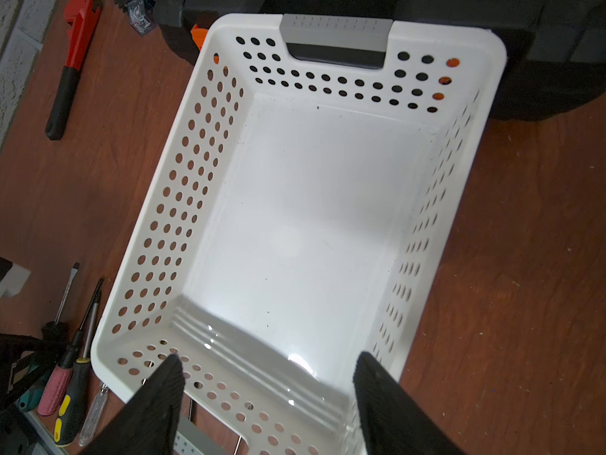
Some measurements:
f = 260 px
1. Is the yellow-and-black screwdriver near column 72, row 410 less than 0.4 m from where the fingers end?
yep
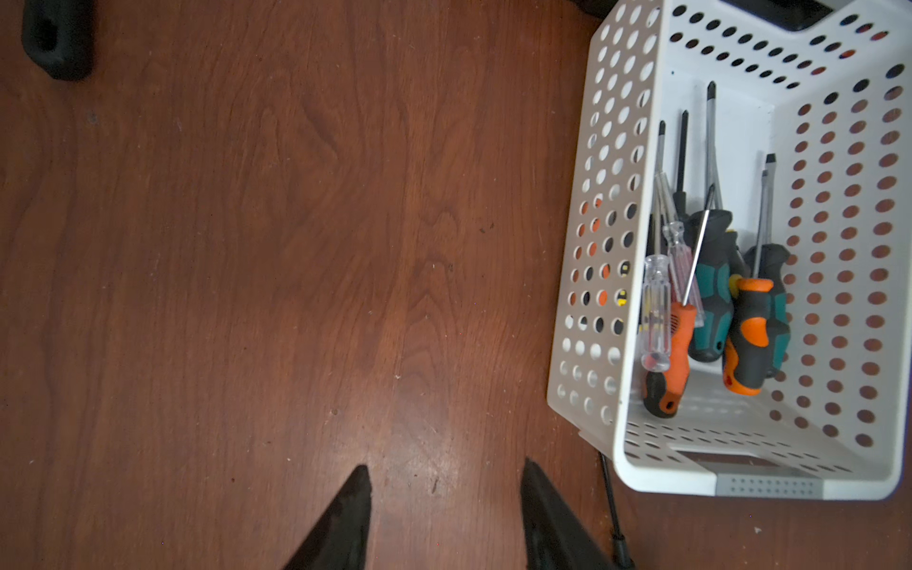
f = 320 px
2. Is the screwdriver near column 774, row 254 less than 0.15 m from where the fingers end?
nope
